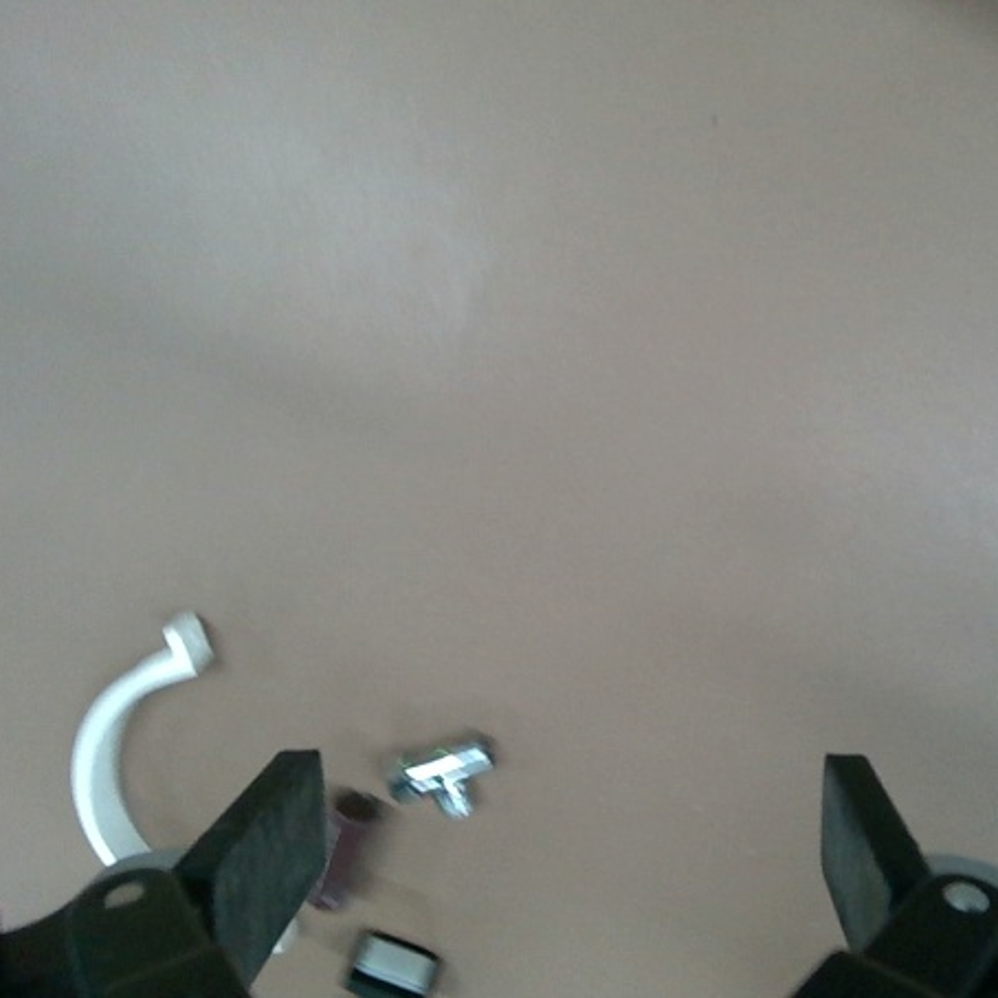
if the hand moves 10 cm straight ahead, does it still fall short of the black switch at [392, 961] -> yes
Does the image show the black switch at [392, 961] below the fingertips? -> yes
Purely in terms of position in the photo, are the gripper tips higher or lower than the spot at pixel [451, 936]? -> higher
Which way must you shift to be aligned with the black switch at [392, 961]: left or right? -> left
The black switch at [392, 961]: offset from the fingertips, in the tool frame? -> 12.8 cm left, then 24.9 cm down, then 31.2 cm forward
